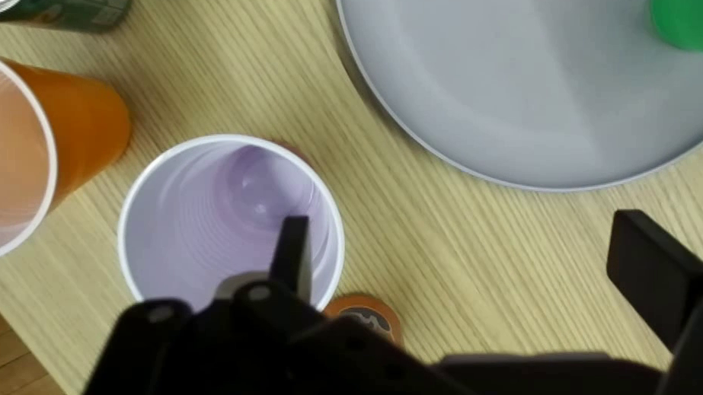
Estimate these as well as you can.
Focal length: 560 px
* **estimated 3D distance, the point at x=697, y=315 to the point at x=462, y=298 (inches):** 10.4
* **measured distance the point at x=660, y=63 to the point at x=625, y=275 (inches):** 8.9
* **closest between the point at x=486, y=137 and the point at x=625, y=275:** point at x=625, y=275
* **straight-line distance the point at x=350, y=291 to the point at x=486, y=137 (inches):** 5.1
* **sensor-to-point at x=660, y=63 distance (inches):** 12.8
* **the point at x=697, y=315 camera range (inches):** 4.0
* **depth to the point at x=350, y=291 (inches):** 14.2
